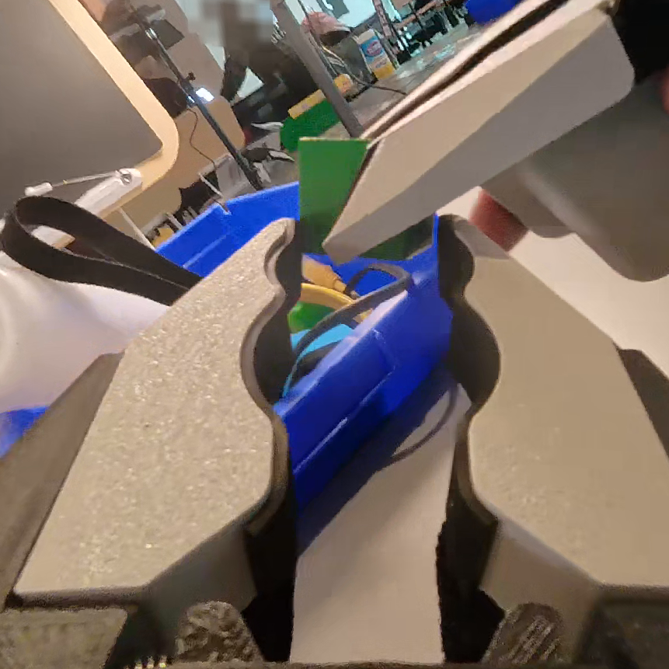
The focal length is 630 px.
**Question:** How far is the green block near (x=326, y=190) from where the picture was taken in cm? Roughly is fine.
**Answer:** approximately 13 cm

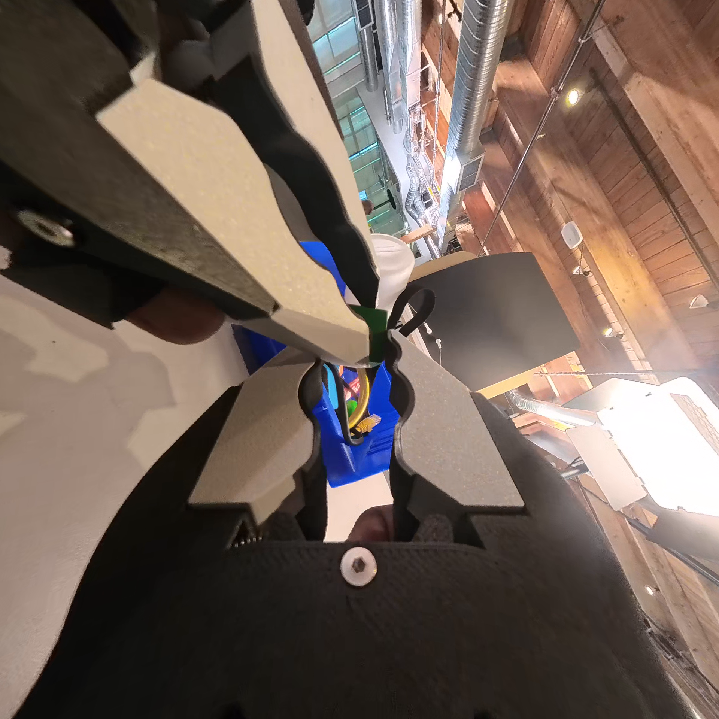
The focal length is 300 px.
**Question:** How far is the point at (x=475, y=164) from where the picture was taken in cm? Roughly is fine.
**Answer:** approximately 403 cm

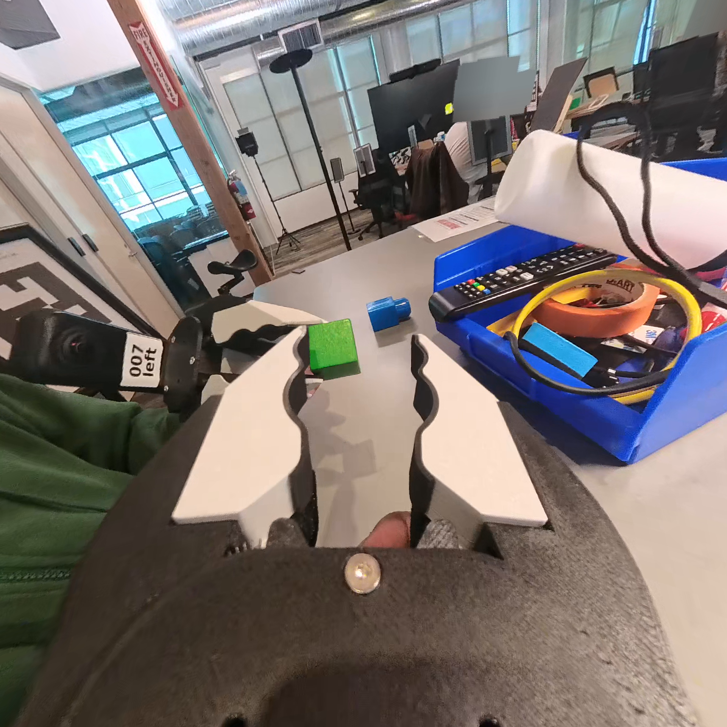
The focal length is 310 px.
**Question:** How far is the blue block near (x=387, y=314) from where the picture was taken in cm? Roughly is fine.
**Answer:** approximately 41 cm

